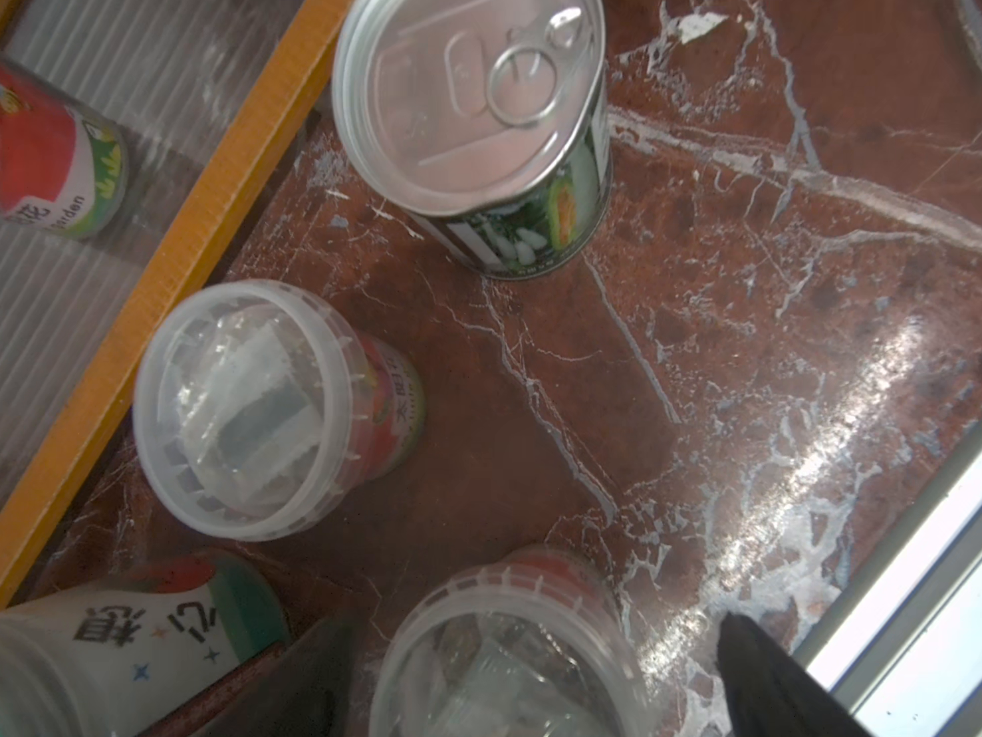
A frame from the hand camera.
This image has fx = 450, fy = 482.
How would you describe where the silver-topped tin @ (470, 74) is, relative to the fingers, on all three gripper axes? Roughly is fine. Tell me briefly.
2 cm left, 10 cm up and 8 cm forward, gripper frame.
